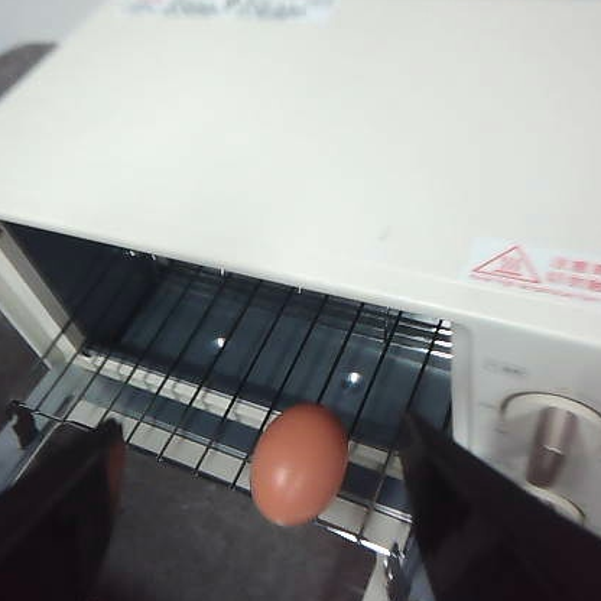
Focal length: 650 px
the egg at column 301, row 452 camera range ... 30.7 cm
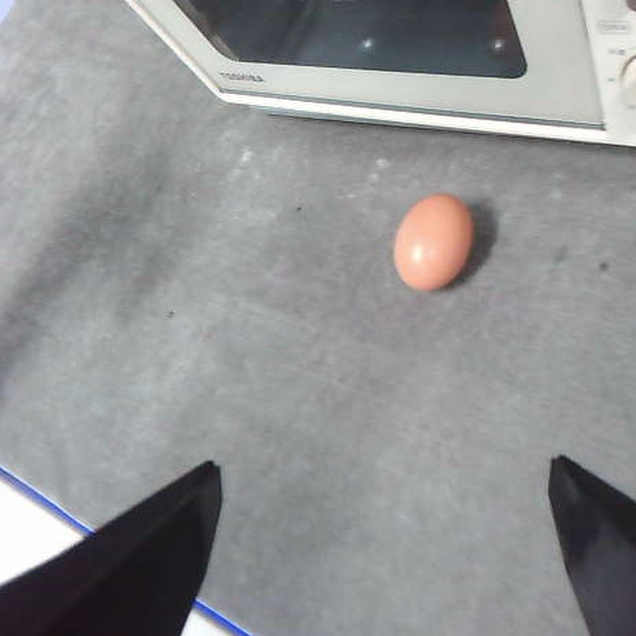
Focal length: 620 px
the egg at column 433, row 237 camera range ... 34.4 cm
